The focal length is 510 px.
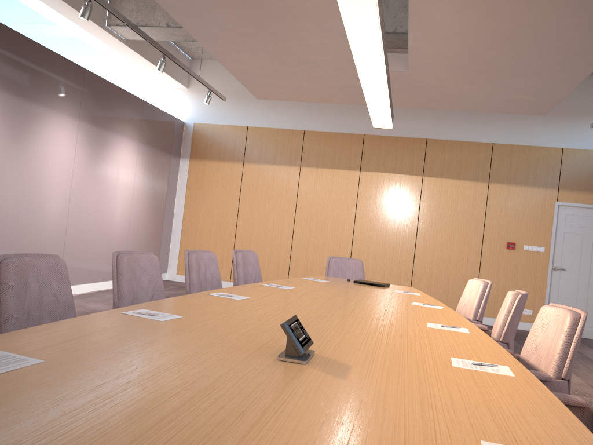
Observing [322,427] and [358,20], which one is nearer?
[322,427]

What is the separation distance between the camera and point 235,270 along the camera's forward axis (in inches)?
199

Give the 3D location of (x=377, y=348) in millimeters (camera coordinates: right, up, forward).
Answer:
(349, -544, 2217)

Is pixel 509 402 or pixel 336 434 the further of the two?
pixel 509 402

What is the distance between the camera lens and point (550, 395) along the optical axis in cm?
177

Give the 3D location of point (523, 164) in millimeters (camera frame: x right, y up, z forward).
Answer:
(3778, 958, 8535)

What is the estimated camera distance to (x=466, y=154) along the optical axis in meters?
8.73

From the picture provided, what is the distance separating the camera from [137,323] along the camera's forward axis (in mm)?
2180

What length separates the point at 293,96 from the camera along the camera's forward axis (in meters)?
7.27

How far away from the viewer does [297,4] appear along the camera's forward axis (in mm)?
4293

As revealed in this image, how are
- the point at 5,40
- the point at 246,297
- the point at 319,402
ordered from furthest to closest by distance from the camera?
1. the point at 5,40
2. the point at 246,297
3. the point at 319,402

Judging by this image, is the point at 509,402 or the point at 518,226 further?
the point at 518,226

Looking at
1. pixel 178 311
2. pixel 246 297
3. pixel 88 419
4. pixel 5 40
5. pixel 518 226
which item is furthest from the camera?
pixel 518 226

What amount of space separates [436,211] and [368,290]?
460 centimetres

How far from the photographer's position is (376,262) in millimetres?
8975

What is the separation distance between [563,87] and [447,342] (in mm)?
4312

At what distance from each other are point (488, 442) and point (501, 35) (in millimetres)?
4072

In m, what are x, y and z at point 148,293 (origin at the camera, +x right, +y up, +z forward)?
(-1.01, -0.49, 3.51)

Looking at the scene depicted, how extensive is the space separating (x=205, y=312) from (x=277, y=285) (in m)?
1.63

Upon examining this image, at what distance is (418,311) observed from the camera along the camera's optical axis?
3.58 metres

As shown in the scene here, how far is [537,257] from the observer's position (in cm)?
843

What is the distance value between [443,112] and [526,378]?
749 cm

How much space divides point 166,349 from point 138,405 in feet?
1.82
